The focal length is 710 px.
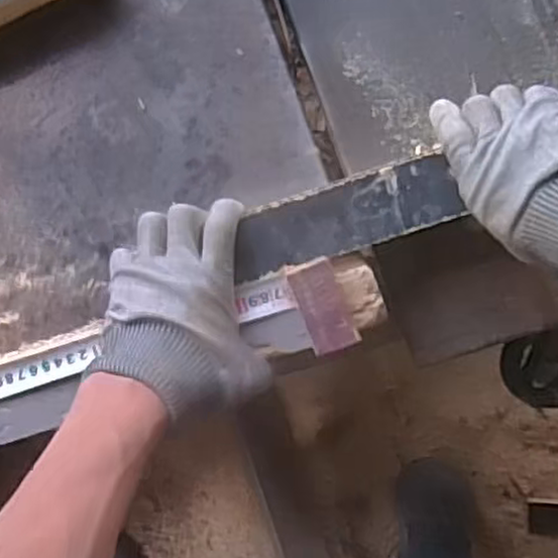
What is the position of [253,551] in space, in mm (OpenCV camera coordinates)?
(-25, 232, 647)

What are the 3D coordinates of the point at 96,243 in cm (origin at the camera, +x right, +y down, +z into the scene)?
(-15.3, -3.0, 57.9)

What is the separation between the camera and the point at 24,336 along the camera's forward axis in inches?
23.08

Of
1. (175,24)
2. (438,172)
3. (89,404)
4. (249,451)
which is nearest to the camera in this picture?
(89,404)

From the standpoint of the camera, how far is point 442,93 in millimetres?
555

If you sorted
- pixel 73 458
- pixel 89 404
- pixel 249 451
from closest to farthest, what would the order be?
pixel 73 458
pixel 89 404
pixel 249 451

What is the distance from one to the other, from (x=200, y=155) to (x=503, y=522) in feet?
3.36

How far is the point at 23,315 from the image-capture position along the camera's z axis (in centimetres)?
58.4

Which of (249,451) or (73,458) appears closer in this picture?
(73,458)

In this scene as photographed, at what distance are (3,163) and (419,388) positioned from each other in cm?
90.3

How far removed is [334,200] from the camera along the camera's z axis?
1.692 feet

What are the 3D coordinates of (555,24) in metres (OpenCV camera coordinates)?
(0.211, -0.197, 0.557)

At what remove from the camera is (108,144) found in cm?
57.0

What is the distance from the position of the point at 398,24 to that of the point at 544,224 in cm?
20.2

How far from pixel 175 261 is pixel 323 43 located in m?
0.22

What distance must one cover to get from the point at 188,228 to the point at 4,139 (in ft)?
0.65

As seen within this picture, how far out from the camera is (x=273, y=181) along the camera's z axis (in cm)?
56.9

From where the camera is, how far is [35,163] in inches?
22.63

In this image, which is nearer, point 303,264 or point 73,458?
point 73,458

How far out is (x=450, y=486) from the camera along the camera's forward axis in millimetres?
1327

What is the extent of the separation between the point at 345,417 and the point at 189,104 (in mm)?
838

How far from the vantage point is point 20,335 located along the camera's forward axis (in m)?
0.59
